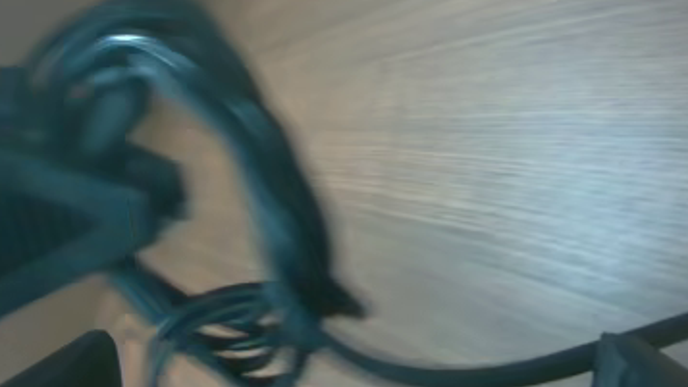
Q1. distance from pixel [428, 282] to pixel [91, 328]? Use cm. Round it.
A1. 76 centimeters

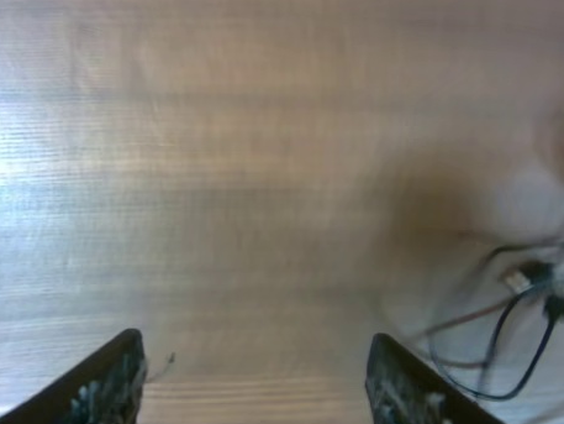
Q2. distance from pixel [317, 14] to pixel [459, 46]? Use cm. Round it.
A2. 10 centimeters

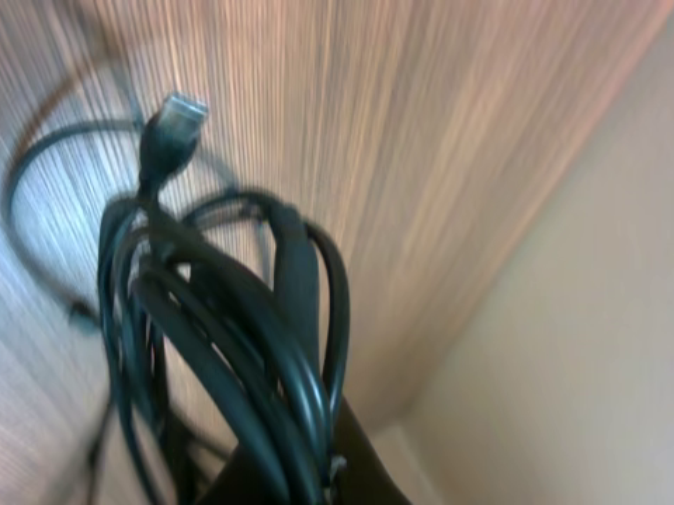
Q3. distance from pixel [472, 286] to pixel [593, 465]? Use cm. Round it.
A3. 24 centimeters

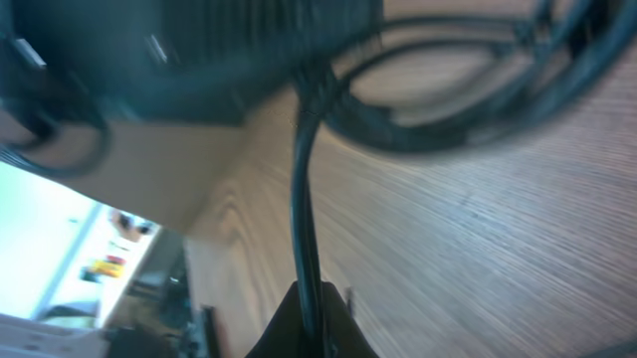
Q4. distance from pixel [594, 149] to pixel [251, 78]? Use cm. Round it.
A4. 24 centimeters

